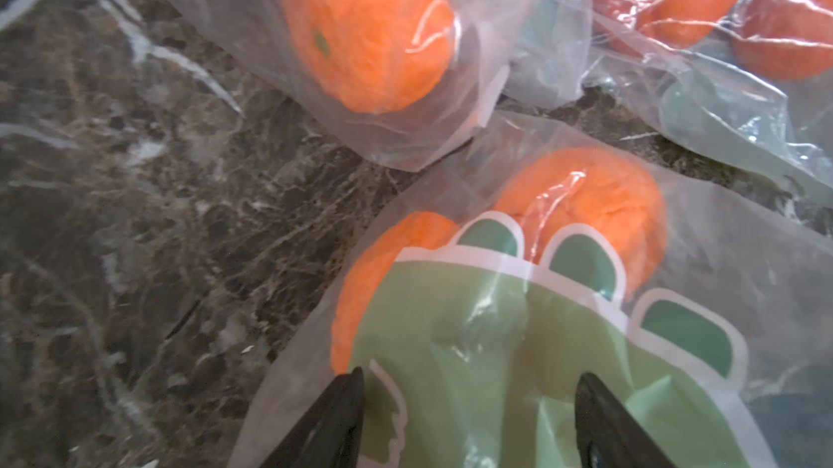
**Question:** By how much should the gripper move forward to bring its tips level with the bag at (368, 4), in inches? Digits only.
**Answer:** 2.4

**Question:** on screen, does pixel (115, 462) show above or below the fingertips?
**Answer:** below

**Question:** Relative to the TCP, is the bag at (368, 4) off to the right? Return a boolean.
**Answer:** false

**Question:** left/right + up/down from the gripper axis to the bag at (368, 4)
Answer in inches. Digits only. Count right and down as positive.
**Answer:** (-1.3, -3.6)

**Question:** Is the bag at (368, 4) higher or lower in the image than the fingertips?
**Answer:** higher

